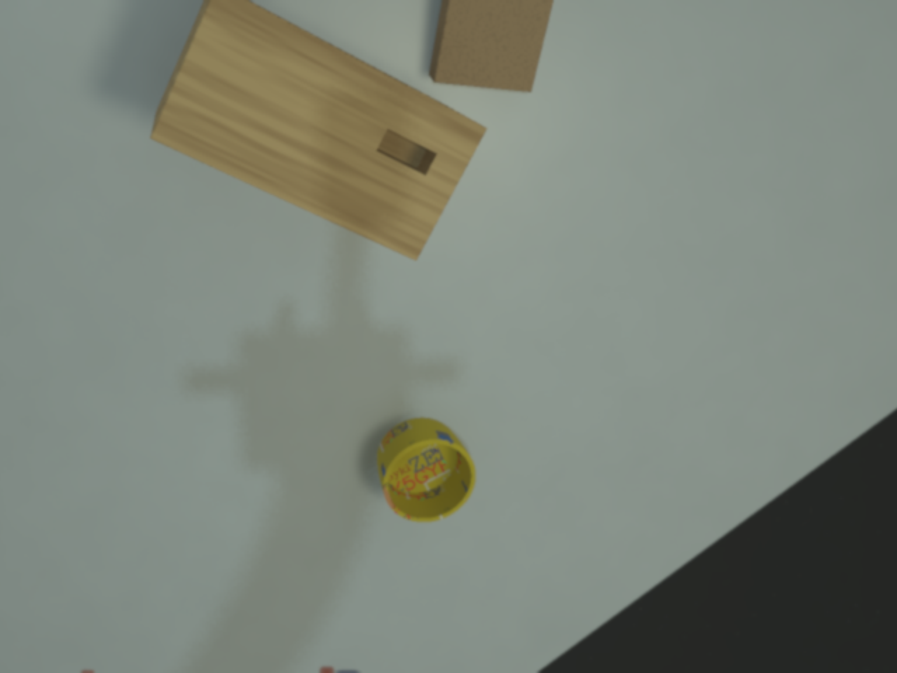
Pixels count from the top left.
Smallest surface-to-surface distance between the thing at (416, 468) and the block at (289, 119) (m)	0.119 m
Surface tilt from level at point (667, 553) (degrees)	0°
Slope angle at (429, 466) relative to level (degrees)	0°
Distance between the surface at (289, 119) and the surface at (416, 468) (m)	0.239 m
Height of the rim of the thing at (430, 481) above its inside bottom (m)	0.025 m
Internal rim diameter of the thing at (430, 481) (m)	0.048 m
